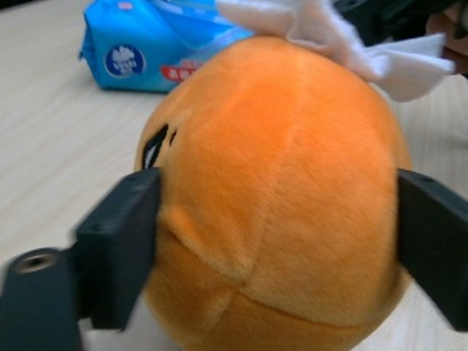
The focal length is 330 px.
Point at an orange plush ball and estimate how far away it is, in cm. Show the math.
Position in the image: (273, 141)
Edges: (162, 193), (396, 193)
Size in the image = 396 - 162 = 234 px
Real size ~ 6.0 cm
Depth = focal length * real size / size in the image = 330 * 6.0 / 234 = 8.5 cm
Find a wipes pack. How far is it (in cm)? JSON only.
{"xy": [158, 31], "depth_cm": 27.3}
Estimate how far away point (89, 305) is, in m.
0.07
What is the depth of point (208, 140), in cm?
8.1
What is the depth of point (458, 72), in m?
0.19
